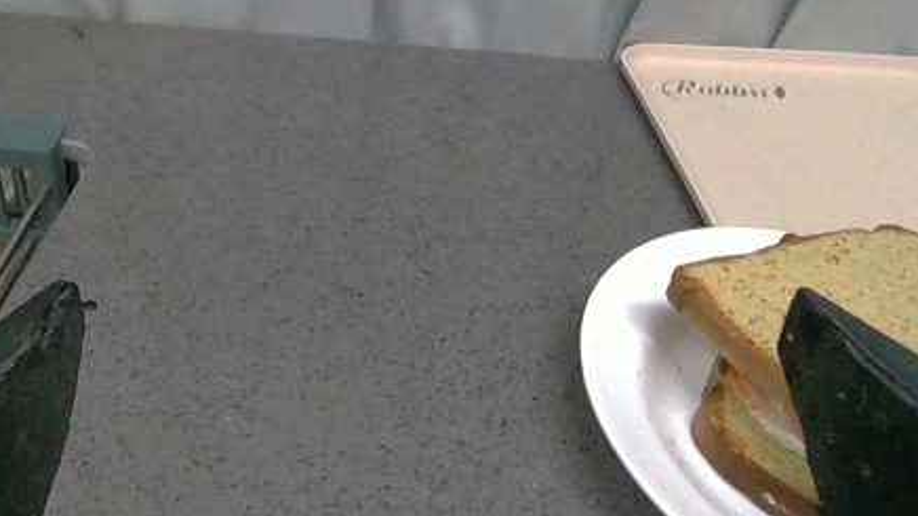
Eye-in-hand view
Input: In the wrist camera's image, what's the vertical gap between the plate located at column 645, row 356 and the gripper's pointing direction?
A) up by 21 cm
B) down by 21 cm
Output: B) down by 21 cm
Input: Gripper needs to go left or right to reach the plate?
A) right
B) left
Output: A) right
